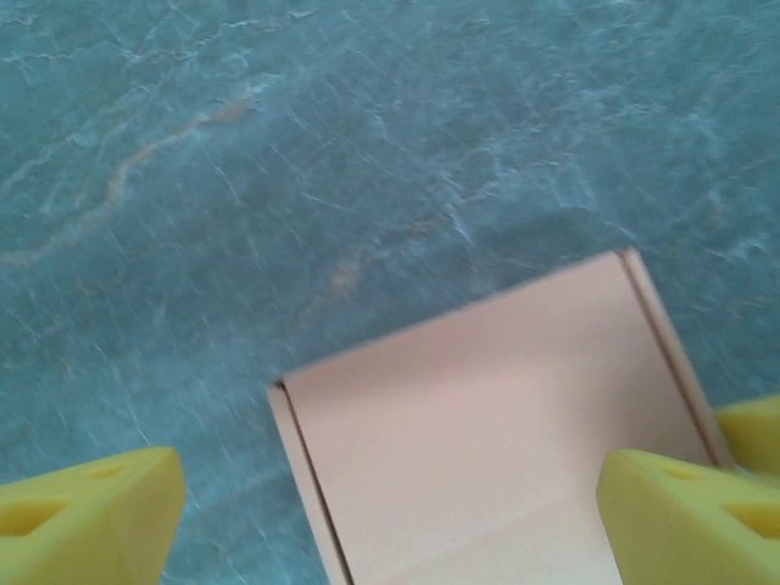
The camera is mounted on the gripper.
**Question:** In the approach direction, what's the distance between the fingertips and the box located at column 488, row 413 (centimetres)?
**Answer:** around 7 centimetres

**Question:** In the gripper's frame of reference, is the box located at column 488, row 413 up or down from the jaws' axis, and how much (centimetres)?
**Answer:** down 4 centimetres

